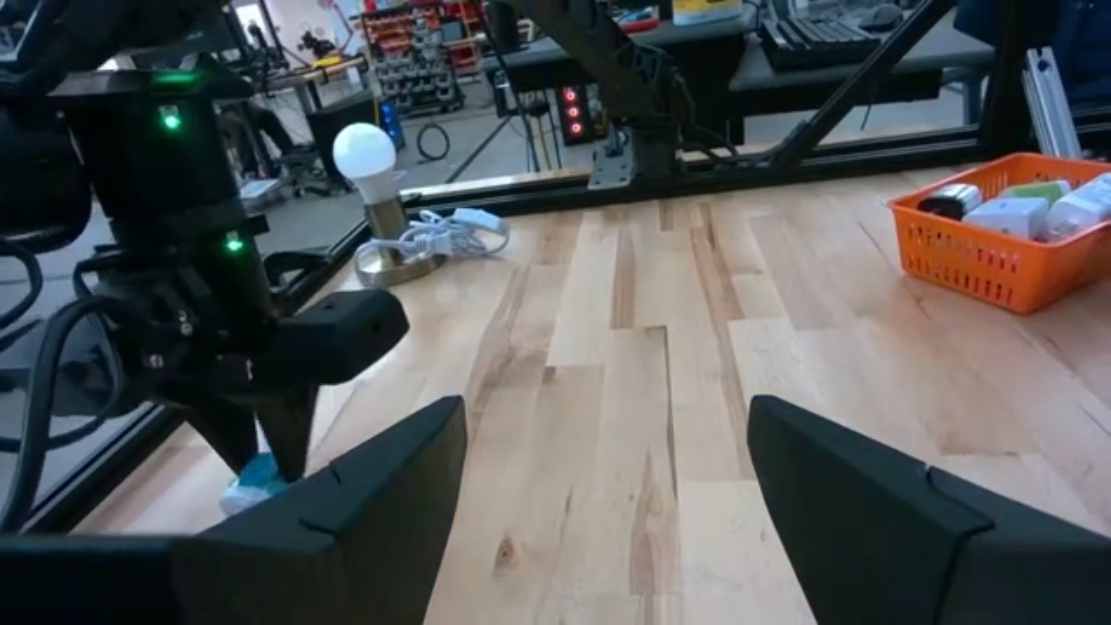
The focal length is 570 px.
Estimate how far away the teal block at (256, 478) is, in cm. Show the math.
Physical size ≈ 3.1 cm
Endpoints: (223, 496), (277, 468)
Size in pixels = sqrt((277 - 223)^2 + (496 - 468)^2) = 61 px
Depth = focal length * physical size / size in pixels = 570 * 3.1 / 61 = 29.0 cm
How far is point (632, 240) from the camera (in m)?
0.567
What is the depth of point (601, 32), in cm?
53.3
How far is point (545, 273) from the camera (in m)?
0.537
